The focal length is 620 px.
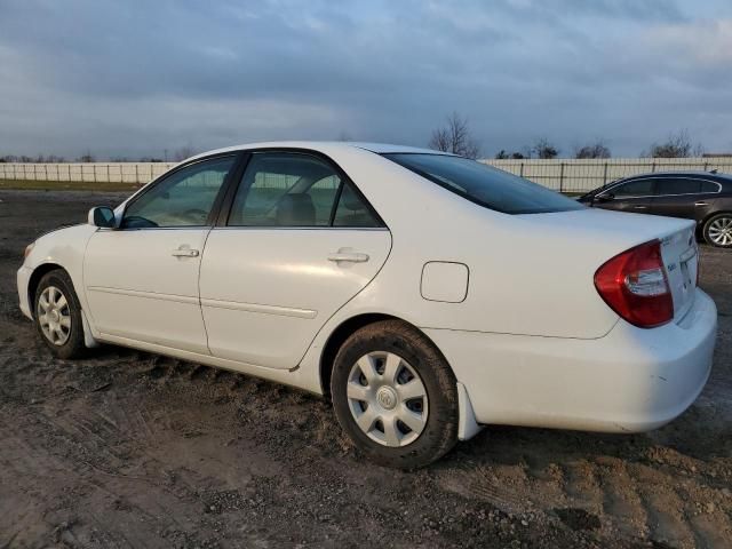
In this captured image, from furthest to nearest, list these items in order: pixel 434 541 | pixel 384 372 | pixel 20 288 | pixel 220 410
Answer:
pixel 20 288 > pixel 220 410 > pixel 384 372 > pixel 434 541

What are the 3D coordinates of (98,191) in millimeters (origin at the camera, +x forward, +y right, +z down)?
(42656, -18263, -5671)

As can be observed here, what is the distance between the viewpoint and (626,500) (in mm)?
2783

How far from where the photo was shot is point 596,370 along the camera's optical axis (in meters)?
2.51

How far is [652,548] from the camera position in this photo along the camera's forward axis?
2439 millimetres

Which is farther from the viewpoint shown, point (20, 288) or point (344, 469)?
point (20, 288)

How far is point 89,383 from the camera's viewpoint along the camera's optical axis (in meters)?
4.25

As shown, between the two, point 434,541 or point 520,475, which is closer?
point 434,541

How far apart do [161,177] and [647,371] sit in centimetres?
324

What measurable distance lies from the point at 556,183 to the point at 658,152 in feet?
71.6

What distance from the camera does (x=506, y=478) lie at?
2.98m

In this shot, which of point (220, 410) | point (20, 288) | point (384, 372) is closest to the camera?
point (384, 372)

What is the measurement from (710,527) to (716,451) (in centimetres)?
79

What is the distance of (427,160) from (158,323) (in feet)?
6.42

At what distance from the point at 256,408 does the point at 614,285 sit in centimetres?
227

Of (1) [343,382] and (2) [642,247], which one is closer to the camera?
(2) [642,247]

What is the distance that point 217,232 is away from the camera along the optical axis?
3.66 meters

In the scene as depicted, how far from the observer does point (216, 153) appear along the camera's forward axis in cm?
399

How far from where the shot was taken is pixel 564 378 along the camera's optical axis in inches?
101

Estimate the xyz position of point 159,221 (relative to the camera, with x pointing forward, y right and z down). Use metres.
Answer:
(4.13, -1.37, -0.35)

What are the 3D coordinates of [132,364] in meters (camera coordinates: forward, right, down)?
(4.63, -1.74, 0.67)

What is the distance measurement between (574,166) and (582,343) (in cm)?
3841

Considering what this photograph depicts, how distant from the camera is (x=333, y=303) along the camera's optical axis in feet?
10.1
